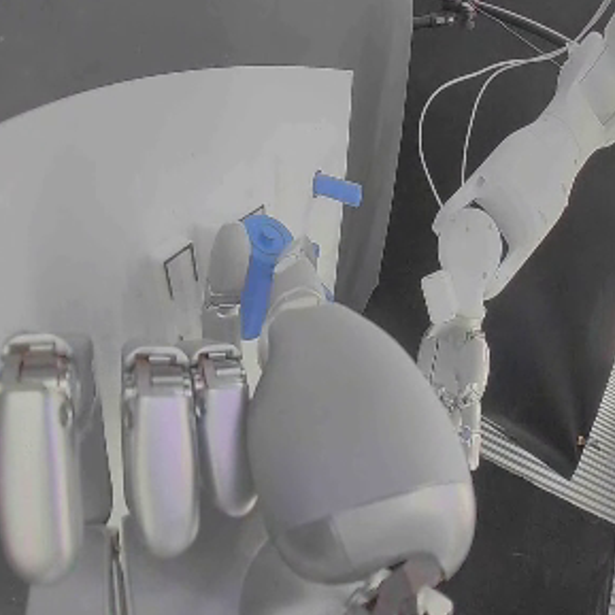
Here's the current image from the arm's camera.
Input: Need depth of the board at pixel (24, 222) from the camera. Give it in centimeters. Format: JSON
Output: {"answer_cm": 6.6}
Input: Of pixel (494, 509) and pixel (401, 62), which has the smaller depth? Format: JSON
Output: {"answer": "pixel (401, 62)"}
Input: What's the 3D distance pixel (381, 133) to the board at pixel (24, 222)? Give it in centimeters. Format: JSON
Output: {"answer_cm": 50.7}
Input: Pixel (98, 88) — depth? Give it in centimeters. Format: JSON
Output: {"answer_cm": 7.8}
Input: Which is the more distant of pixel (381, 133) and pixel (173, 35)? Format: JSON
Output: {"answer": "pixel (381, 133)"}
